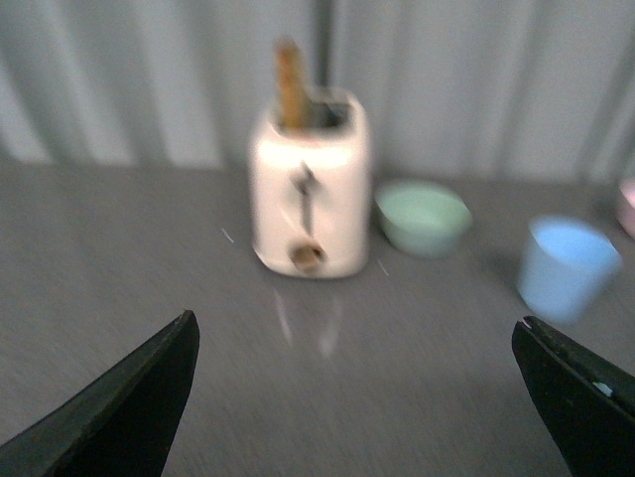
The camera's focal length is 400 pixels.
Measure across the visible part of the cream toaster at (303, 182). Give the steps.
Actual size: about 13.0 cm
Edge pixels: (250, 182), (370, 182)
Size in the image = 370 - 250 = 120 px
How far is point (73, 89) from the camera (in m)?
0.679
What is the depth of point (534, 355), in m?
0.092
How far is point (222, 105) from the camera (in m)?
0.687
